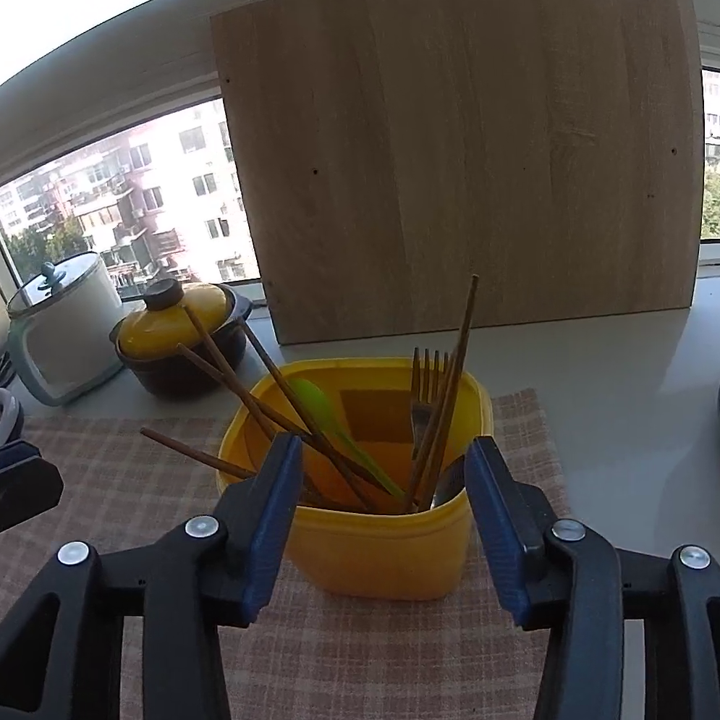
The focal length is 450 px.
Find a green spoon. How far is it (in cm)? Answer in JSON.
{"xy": [312, 396], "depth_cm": 28.1}
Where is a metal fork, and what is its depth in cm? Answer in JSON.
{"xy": [425, 377], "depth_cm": 27.1}
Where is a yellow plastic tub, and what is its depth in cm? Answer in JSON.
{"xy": [412, 556], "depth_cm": 20.9}
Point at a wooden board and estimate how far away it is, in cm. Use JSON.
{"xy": [429, 129], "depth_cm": 42.6}
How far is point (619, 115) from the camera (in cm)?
39.6
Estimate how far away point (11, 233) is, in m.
0.629
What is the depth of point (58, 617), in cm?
4.8
